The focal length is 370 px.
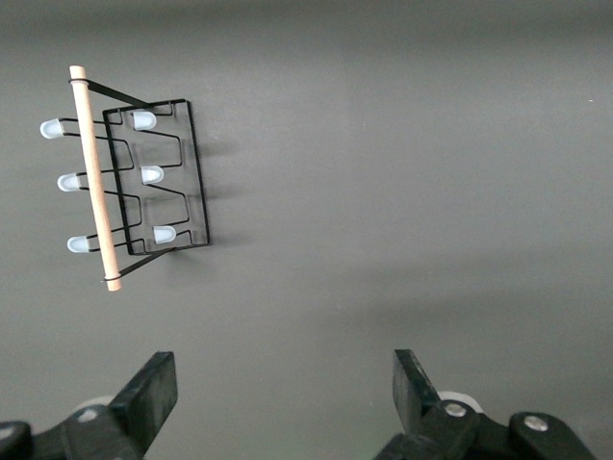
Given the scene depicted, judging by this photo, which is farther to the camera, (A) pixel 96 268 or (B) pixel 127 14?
(A) pixel 96 268

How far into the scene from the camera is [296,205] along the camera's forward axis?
591 millimetres

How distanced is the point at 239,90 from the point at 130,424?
53.0 cm

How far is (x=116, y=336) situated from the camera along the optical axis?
626mm

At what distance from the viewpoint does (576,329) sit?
613mm

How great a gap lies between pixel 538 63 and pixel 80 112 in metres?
0.62

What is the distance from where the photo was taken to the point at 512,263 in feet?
1.97

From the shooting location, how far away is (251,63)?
562mm

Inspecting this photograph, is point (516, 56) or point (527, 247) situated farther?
point (527, 247)

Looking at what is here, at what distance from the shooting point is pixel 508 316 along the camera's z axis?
2.008ft

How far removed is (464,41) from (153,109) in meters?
0.48

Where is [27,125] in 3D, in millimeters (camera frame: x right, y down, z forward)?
(-434, -162, 580)

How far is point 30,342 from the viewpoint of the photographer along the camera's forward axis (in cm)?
62.9

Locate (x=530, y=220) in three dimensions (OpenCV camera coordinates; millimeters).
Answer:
(358, -15, 590)

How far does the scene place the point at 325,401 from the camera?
0.64 m

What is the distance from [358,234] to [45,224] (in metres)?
0.51

